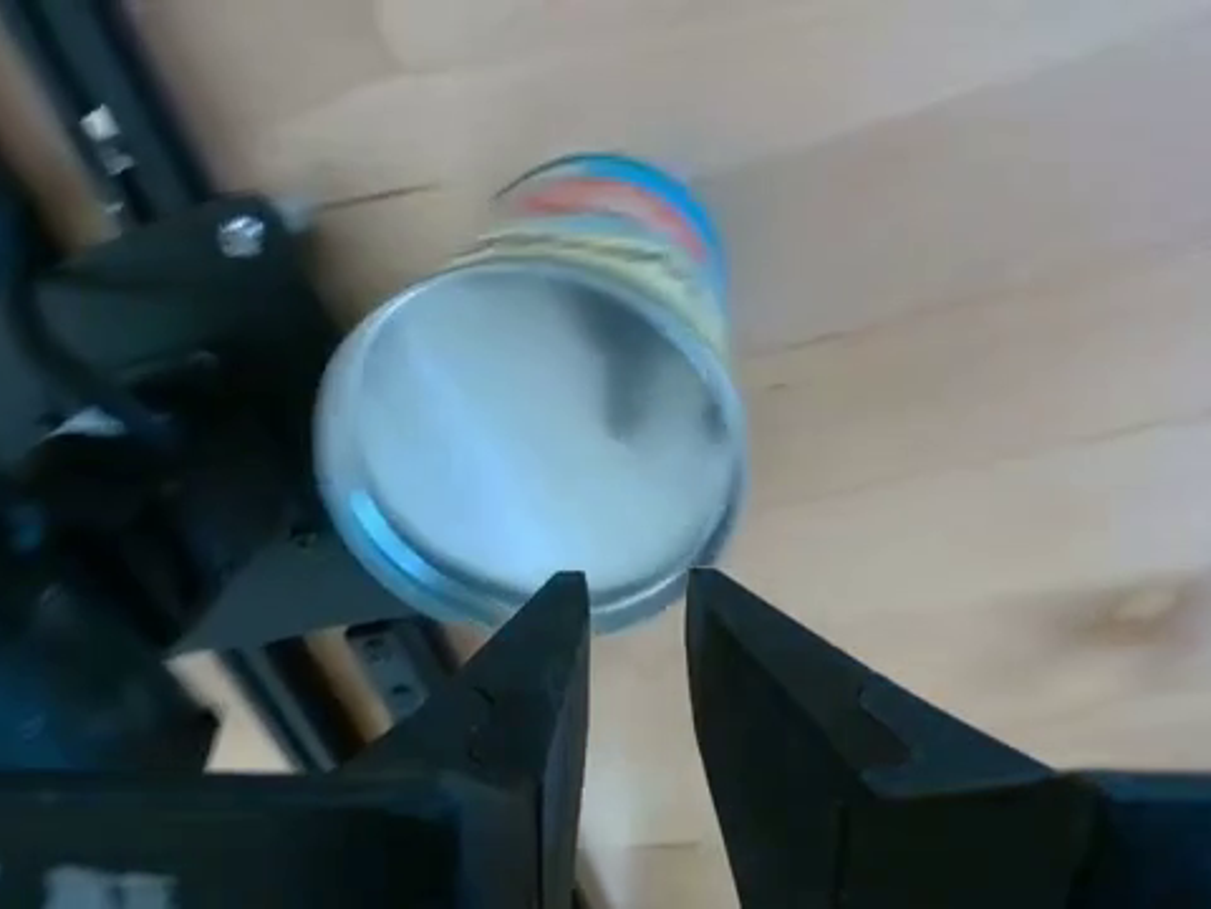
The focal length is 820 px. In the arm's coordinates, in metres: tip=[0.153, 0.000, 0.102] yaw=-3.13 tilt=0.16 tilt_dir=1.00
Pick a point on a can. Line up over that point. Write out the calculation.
Can: pixel (490, 458)
Going straight down, the gripper lands at: (629, 507)
Offset right in the image ≈ -0.023 m
Offset up in the image ≈ 0.006 m
Image right, in the arm's axes = (cos(yaw), sin(yaw)) = (cos(-3.13), sin(-3.13)) = (-1.000, -0.012)
Image up, in the arm's axes = (-sin(yaw), cos(yaw)) = (0.012, -1.000)
Move = offset right × image right + offset up × image up = -0.023 × (-1.000, -0.012) + 0.006 × (0.012, -1.000) = (0.023, -0.006) m
Goal = tip + move = (0.153, 0.000) + (0.023, -0.006) = (0.176, -0.006) m
Distance to move = √(0.023² + (-0.006)²) = 0.024 m
Already lined up (within 0.02 m)? 0.024 ≥ 0.02, so no
